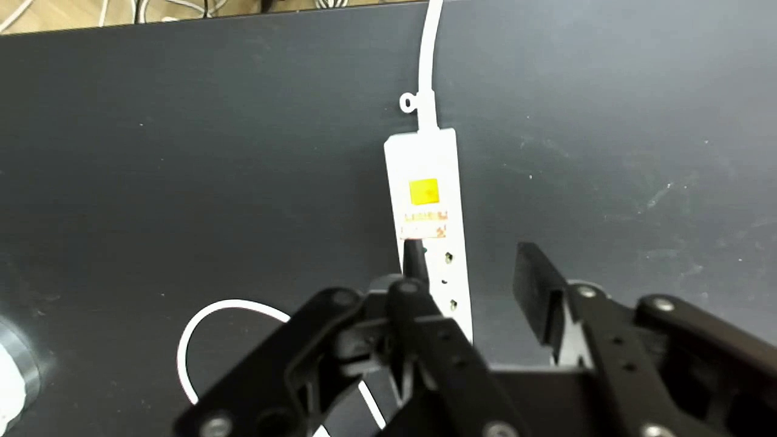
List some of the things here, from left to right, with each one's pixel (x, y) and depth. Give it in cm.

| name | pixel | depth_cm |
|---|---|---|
| white cable | [279, 315] | 42.6 |
| white power strip | [422, 165] | 31.8 |
| white cable | [424, 101] | 31.5 |

